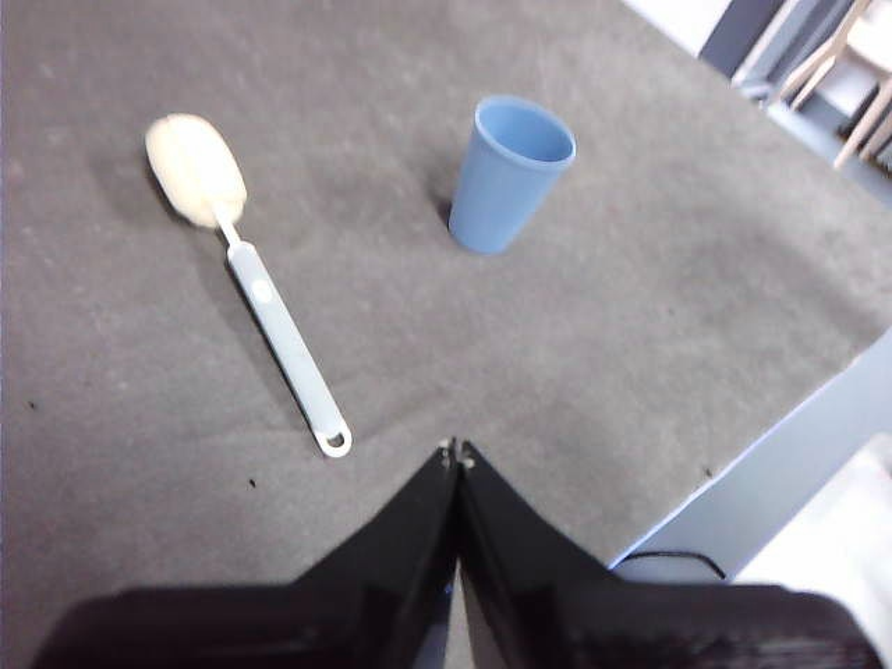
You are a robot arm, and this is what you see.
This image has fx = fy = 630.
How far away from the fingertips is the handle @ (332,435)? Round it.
26 centimeters

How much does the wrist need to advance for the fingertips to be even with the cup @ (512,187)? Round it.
36 centimeters

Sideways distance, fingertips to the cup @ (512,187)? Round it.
4 centimeters to the right

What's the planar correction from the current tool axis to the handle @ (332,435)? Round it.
8 centimeters to the left; 12 centimeters down

